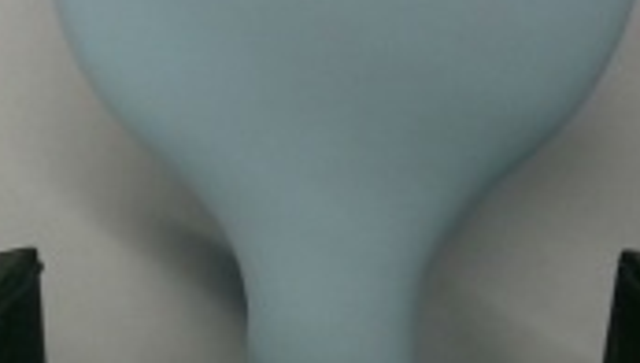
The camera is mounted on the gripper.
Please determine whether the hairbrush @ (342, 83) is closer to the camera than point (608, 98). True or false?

True.

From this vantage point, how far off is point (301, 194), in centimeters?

Roughly 9.3 centimeters.

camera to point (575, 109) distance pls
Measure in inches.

Roughly 3.8 inches.

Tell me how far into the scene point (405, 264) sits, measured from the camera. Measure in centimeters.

Roughly 9.4 centimeters.

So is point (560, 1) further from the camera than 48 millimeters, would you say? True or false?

True.

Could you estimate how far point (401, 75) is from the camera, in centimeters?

Roughly 9.2 centimeters.

